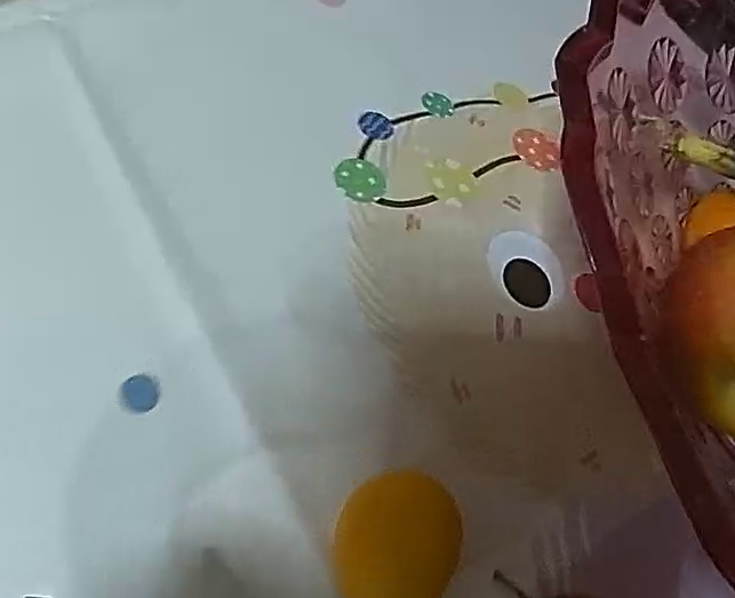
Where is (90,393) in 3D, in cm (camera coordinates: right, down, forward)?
(-7.2, 2.3, 17.2)

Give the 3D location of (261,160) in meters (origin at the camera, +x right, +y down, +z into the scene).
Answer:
(-0.033, -0.045, 0.221)

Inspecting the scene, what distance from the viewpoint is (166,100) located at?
0.728ft

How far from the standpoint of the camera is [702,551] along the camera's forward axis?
207mm

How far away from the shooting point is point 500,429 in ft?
0.668

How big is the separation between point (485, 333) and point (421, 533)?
6.7 centimetres

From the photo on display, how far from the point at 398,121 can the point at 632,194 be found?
0.278 ft

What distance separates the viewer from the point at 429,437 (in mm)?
195

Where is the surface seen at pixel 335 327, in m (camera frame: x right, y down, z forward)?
(-0.009, 0.008, 0.202)

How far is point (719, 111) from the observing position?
0.857ft

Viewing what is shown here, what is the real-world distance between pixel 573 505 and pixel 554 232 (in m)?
0.096

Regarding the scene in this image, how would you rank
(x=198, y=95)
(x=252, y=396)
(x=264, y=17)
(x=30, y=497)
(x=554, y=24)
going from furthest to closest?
(x=554, y=24) → (x=264, y=17) → (x=198, y=95) → (x=252, y=396) → (x=30, y=497)

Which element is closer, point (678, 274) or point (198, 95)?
point (678, 274)

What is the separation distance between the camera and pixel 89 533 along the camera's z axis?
15.7 centimetres

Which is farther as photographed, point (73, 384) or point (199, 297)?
point (199, 297)

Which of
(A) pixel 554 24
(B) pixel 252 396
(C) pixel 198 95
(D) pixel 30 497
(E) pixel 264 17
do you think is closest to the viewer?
(D) pixel 30 497

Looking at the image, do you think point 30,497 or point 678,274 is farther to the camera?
point 678,274

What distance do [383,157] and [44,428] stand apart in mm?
139

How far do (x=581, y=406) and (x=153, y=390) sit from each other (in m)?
0.131

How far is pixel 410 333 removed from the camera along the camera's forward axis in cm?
20.8

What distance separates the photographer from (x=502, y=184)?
0.812 ft

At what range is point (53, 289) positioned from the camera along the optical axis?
182 millimetres

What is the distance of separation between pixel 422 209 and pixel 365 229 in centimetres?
2.3
